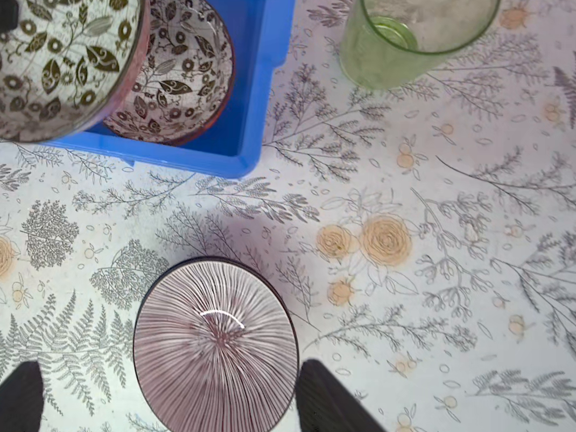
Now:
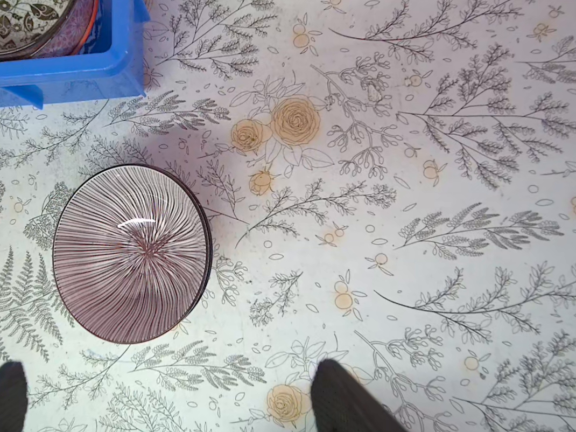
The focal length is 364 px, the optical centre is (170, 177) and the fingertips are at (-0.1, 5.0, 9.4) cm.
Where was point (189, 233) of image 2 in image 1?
[270, 337]
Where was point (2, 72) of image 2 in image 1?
[128, 149]
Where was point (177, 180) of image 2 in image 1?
[263, 279]
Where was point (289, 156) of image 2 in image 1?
[374, 274]
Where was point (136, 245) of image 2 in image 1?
[207, 330]
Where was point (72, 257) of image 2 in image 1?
[149, 334]
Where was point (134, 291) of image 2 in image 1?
[200, 378]
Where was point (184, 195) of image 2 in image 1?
[272, 299]
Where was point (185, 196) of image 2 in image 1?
[274, 301]
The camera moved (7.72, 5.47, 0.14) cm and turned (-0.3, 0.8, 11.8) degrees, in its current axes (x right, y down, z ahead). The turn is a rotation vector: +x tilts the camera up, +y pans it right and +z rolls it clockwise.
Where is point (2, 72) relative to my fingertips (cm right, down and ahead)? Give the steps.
Same point in image 1: (128, 149)
Lens distortion: small
Corrected for the turn = (128, 149) rotated by (0.3, -0.8, -11.8) degrees = (118, 157)
Parallax in x = 118 - 2 = 116 px
Pixels from centre = 118 - 170 = -52 px
Depth = (focal length * move right - pixels from centre * move ahead) / parallax = (364 * 7.72 - (-52) * 0.14) / 116 = (2810.08 - (-7.28)) / 116 = 2817.36 / 116 = 24.3 cm
Right of the camera ≈ -11.2 cm
Down from the camera ≈ -6.5 cm
Offset = (right, down, depth) - fingertips = (-11.2, -6.5, 24.3) - (-0.1, 5.0, 9.4) = (-11.1, -11.5, 14.9) cm
If I closed now, would that point be between the fingertips? no
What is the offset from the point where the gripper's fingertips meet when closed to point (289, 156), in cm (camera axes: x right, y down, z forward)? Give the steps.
Same point in image 1: (374, 274)
Lens distortion: small
Corrected for the turn = (374, 274) rotated by (0.3, -0.8, -11.8) degrees = (382, 228)
Parallax in x = 382 - 289 = 93 px
Pixels from centre = 382 - 170 = 212 px
Depth = (focal length * move right - pixels from centre * move ahead) / parallax = (364 * 7.72 - 212 * 0.14) / 93 = (2810.08 - 29.68) / 93 = 2780.4 / 93 = 29.9 cm
Right of the camera = (x - centre x) * depth / focal length = (289 - 170) * 29.9 / 364 = 9.8 cm
Down from the camera = (y - centre y) * depth / focal length = (156 - 177) * 29.9 / 364 = -1.7 cm
Offset = (right, down, depth) - fingertips = (9.8, -1.7, 29.9) - (-0.1, 5.0, 9.4) = (9.9, -6.7, 20.5) cm
If I closed now, would that point be between the fingertips? no
